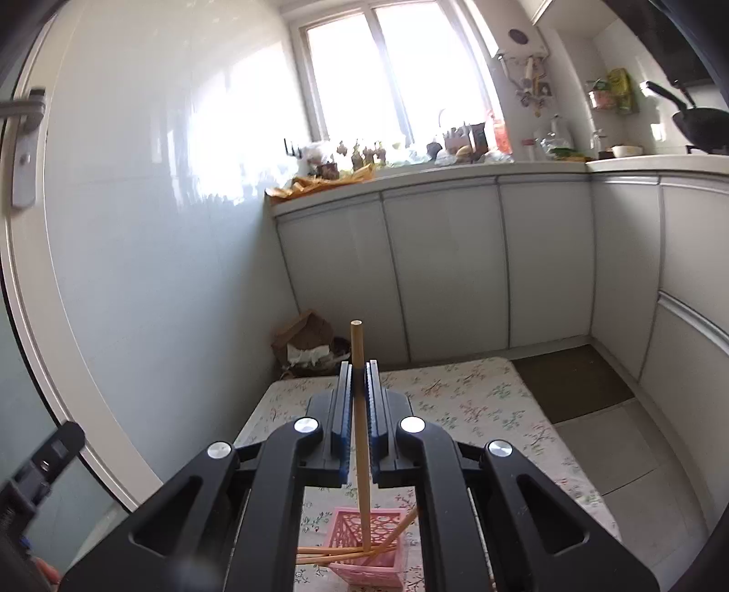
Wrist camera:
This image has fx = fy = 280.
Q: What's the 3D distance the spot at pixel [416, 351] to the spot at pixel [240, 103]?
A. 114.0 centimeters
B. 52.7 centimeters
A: A.
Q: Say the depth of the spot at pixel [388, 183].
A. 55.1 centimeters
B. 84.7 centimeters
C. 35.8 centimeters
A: B.
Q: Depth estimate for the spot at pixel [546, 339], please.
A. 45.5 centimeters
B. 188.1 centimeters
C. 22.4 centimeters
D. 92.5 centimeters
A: D.
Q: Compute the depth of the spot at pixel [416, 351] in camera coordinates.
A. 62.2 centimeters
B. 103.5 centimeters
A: B.
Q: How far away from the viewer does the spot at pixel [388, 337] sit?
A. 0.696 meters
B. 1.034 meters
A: B.
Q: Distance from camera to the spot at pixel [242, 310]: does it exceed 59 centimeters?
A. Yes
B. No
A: A.
